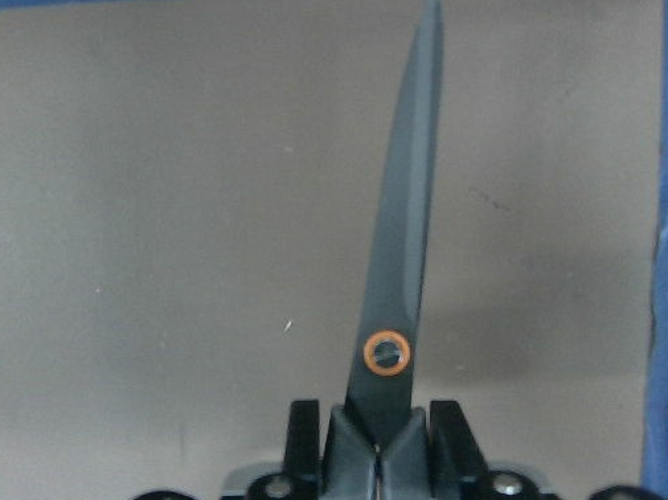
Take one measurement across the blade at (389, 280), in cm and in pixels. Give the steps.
Real size: about 9.6 cm
Edges: (374, 443), (414, 36)
Size in the image = sqrt((414 - 374)^2 + (443 - 36)^2) = 409 px
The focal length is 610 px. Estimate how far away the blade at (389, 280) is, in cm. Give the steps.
Depth = focal length * real size / size in the image = 610 * 9.6 / 409 = 14.3 cm
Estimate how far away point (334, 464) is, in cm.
14.0
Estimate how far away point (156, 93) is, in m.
0.18
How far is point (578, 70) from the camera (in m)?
0.17
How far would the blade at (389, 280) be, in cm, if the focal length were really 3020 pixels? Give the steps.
Depth = focal length * real size / size in the image = 3020 * 9.6 / 409 = 70.9 cm
